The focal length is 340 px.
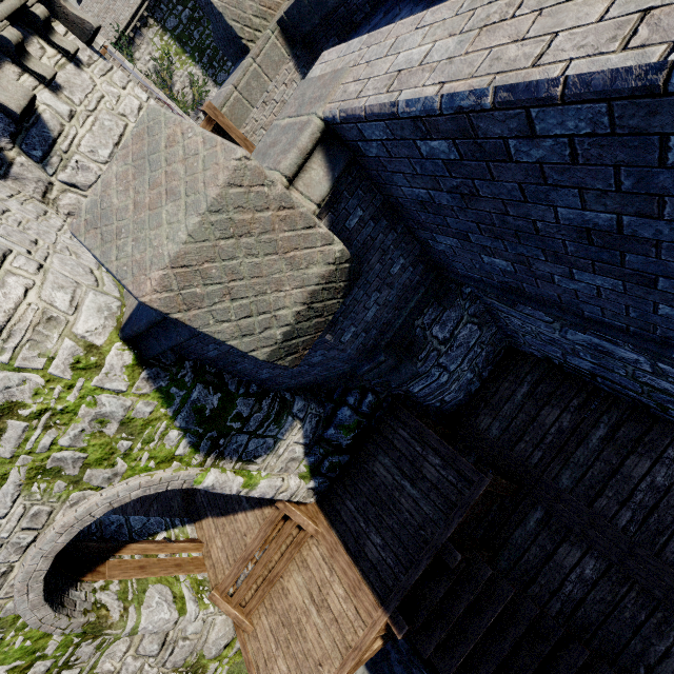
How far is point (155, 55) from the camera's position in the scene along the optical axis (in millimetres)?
28953

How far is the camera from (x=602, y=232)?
2148 mm

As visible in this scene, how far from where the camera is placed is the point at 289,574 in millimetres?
7027

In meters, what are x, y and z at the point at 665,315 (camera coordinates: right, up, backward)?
(2.43, 0.16, -2.50)

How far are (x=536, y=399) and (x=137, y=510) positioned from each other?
1303 cm

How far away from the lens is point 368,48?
3045mm

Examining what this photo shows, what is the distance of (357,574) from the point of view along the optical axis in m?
6.11

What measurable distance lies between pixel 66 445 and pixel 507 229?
5640 millimetres

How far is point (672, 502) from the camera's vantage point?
18.0 ft

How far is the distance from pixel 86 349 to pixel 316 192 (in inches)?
130

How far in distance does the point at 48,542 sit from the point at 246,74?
834cm

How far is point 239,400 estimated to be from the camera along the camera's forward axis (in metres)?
5.57

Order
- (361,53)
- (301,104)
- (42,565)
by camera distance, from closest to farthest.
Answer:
(361,53) → (301,104) → (42,565)

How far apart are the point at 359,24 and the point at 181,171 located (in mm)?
6219

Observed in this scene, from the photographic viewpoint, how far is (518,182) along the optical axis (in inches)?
87.9

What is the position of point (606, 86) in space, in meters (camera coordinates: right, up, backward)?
(1.13, 1.05, -1.41)

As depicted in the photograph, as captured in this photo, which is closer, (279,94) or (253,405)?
(253,405)

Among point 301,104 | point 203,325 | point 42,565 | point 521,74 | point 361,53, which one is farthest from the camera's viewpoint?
point 42,565

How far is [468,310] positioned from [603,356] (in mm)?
2241

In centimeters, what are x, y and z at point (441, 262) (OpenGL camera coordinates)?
(140, 99, -450)

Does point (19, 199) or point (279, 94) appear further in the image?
point (279, 94)

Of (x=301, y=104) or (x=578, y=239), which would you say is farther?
(x=301, y=104)

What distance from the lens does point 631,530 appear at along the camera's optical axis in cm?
565
